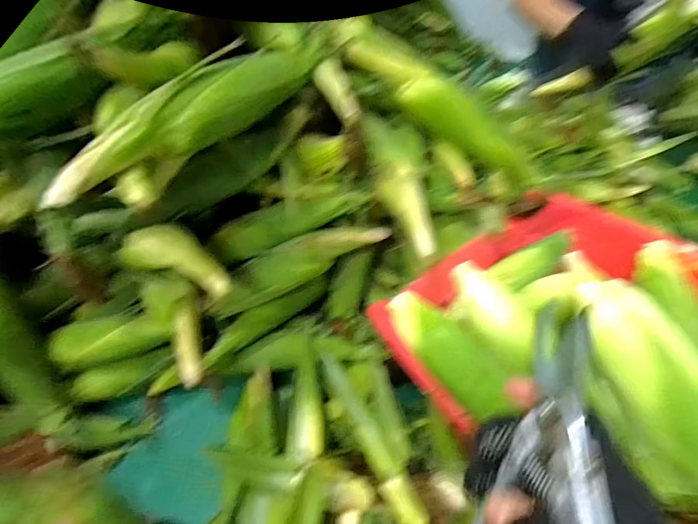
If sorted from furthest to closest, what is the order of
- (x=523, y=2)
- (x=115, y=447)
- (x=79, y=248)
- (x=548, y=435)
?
(x=523, y=2) → (x=115, y=447) → (x=79, y=248) → (x=548, y=435)

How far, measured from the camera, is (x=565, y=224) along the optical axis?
63.6cm

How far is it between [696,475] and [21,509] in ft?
2.536

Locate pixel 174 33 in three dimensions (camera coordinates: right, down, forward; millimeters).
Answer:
(-220, -287, 467)

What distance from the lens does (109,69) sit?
1.203ft

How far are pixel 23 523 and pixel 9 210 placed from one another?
423 mm

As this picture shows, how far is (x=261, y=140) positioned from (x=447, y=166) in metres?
0.277

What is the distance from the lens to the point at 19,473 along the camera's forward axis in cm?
48.2

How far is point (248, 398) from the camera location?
54.6cm

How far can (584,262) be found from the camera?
629mm

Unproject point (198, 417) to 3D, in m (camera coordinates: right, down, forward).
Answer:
(-0.251, 0.258, 0.617)

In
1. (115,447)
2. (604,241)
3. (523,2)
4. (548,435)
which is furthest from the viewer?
(523,2)

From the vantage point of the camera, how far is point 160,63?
0.422 meters

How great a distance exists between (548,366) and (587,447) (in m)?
0.046

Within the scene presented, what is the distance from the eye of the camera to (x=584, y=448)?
172 millimetres

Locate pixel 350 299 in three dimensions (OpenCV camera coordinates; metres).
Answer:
(0.002, 0.064, 0.626)

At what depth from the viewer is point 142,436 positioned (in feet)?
1.919

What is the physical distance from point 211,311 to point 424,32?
1206 millimetres

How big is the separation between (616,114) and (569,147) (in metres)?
0.337

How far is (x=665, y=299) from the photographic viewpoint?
52.0 cm

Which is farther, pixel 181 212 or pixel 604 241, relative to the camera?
pixel 604 241

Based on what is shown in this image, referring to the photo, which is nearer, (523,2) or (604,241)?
(604,241)

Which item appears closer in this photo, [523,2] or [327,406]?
[327,406]
